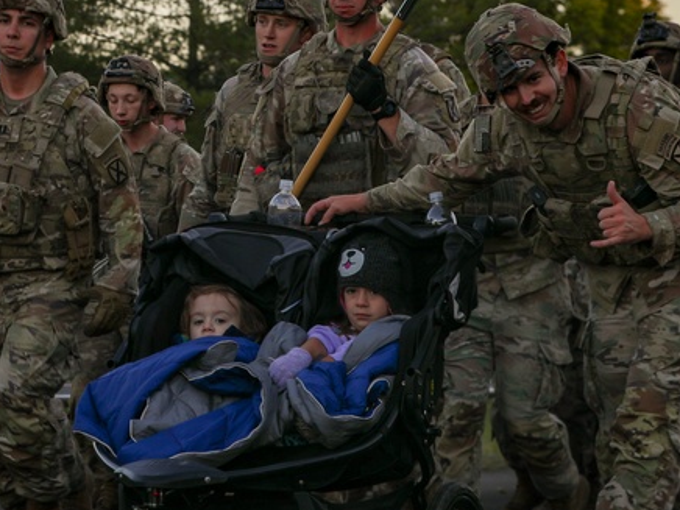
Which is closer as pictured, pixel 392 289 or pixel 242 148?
pixel 392 289

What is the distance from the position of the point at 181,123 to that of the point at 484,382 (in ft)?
19.6

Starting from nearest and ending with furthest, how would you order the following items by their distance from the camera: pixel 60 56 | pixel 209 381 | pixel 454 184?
1. pixel 209 381
2. pixel 454 184
3. pixel 60 56

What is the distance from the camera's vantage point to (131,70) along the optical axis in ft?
44.3

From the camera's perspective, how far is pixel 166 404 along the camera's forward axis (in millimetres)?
7585

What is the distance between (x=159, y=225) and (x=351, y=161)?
309 centimetres

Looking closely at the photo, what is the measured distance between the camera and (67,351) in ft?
33.0

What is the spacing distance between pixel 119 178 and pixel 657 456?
3.08m

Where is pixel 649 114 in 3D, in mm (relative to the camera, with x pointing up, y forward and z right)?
(512, 8461, 1129)

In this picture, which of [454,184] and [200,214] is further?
[200,214]

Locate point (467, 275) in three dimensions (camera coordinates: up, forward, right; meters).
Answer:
(-0.07, 8.21, 0.45)

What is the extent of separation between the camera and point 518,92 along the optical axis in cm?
832

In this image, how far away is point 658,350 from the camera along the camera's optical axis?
8535 millimetres

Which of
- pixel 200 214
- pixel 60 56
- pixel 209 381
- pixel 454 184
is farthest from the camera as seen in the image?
pixel 60 56

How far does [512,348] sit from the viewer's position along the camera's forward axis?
1072 centimetres

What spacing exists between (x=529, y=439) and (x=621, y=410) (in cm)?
237

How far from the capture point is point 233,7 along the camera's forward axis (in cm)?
3713

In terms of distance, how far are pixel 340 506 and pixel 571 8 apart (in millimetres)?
39447

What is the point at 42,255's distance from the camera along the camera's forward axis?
1019 centimetres

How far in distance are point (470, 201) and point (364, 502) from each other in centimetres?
343

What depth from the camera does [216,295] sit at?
8405 millimetres

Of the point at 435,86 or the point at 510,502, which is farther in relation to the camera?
the point at 510,502

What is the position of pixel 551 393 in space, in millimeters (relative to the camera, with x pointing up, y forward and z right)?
(-641, 10774, 977)
